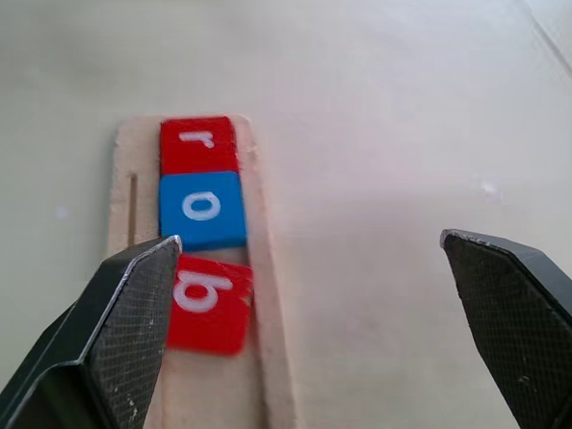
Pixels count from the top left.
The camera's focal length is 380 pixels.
* **direct distance the spot at (x=264, y=289)–the spot at (x=325, y=383) (cm):** 3.9
* **the spot at (x=264, y=289) depth estimate (cm):** 14.0
* **the spot at (x=389, y=50) depth beyond the spot at (x=74, y=214) (cm):** 7.4
* **depth offset the spot at (x=273, y=175) relative to the spot at (x=251, y=265) (cm):** 2.8
